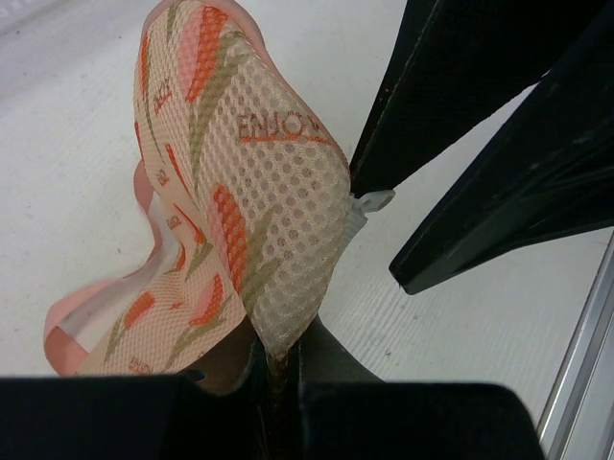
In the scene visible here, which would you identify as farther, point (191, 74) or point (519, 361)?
point (519, 361)

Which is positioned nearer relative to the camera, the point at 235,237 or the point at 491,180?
the point at 491,180

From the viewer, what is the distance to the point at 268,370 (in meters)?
0.074

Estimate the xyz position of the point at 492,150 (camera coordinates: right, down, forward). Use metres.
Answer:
(0.032, -0.015, 0.067)

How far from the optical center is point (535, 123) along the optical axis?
6.1 cm

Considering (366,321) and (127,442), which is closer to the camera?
(127,442)

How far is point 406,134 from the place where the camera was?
94mm

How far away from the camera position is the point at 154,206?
0.265 m

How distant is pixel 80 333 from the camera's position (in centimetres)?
24.0

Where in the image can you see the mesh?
(249, 192)

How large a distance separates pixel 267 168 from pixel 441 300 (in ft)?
0.733

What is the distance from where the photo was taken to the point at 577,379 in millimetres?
267

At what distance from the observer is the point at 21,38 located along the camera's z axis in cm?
28.3

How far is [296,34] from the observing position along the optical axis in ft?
1.027

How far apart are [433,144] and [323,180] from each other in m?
0.039

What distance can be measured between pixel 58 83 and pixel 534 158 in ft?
1.087

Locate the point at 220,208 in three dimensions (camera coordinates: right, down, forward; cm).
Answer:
(-2.4, -0.6, 9.5)

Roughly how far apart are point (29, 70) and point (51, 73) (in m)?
0.016
